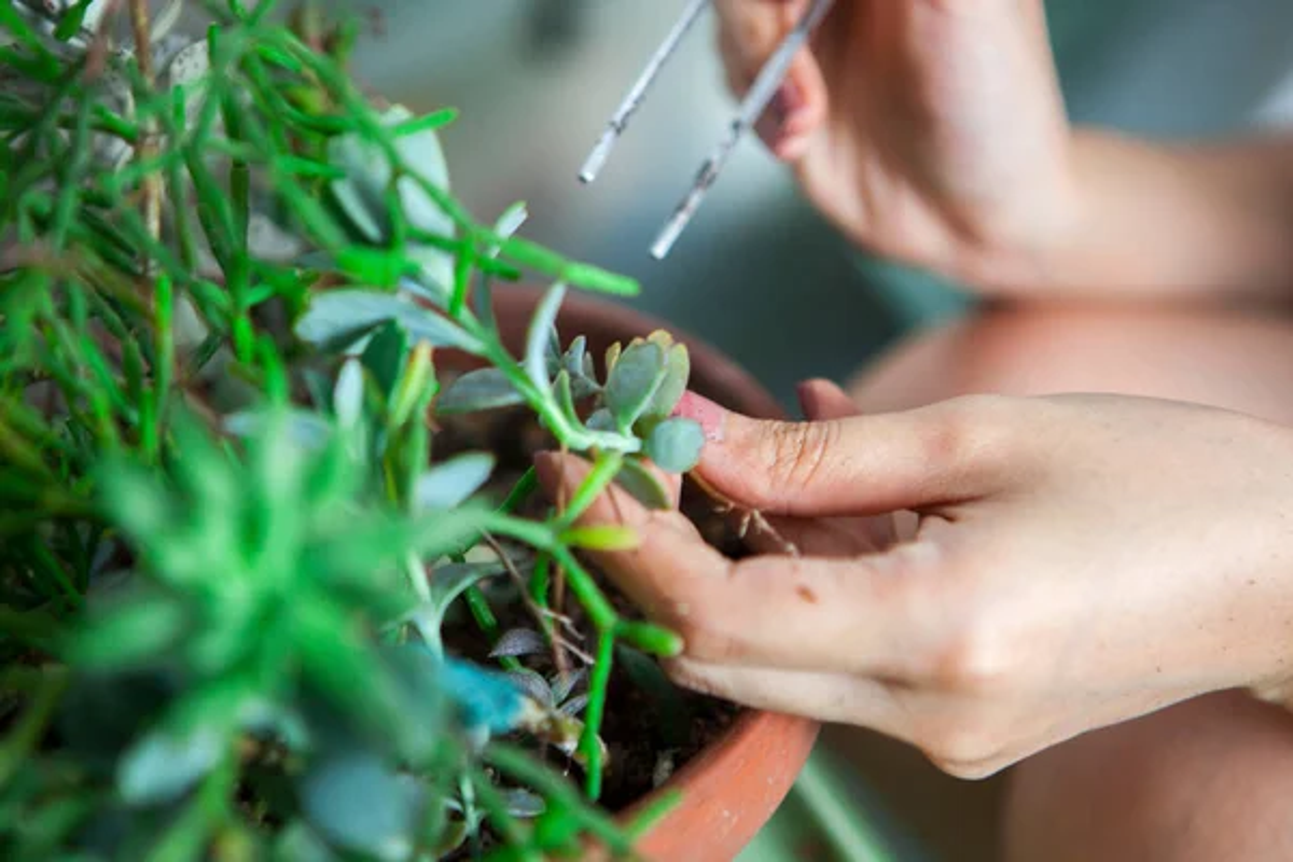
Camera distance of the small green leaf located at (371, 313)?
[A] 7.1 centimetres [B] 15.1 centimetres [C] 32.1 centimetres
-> [C] 32.1 centimetres
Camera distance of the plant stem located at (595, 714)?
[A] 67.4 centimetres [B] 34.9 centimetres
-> [B] 34.9 centimetres
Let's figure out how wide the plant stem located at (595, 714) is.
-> 0.4 centimetres
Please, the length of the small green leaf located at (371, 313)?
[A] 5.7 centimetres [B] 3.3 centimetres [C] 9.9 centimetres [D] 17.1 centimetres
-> [B] 3.3 centimetres
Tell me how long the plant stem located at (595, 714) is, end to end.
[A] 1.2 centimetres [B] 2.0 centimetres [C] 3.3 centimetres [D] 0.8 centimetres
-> [C] 3.3 centimetres
